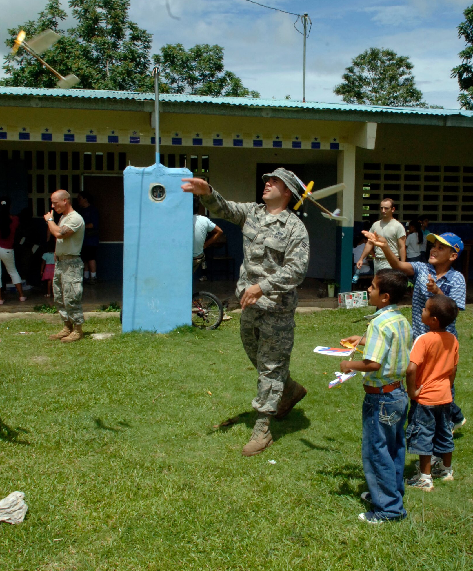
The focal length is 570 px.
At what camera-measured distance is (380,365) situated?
9.58 feet

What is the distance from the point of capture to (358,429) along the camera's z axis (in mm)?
4351

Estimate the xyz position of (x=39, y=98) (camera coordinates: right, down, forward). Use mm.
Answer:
(-2825, -2680, 8120)

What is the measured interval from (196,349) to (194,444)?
8.68ft

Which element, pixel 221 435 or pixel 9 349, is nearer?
pixel 221 435

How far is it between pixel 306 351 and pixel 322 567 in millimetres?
4255

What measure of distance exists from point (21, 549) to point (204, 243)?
5347mm

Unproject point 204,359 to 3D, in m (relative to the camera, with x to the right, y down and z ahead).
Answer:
(-0.36, 0.82, 6.22)

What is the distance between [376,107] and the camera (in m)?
9.91

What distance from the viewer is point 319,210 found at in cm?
1255

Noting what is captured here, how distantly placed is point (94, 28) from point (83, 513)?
20495 millimetres

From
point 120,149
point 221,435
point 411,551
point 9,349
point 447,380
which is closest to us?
point 411,551

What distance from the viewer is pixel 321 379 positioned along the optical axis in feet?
18.6

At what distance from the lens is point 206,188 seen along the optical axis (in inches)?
150

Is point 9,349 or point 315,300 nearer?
point 9,349

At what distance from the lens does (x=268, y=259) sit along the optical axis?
12.9 ft

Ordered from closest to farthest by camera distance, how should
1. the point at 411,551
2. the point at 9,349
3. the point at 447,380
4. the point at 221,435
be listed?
1. the point at 411,551
2. the point at 447,380
3. the point at 221,435
4. the point at 9,349

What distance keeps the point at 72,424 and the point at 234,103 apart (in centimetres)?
590

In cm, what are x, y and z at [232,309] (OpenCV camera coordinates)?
(-7, 39, 920)

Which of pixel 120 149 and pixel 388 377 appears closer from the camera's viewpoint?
pixel 388 377

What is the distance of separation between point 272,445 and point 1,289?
6981 mm

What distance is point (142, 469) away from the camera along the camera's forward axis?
143 inches

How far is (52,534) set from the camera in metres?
2.89
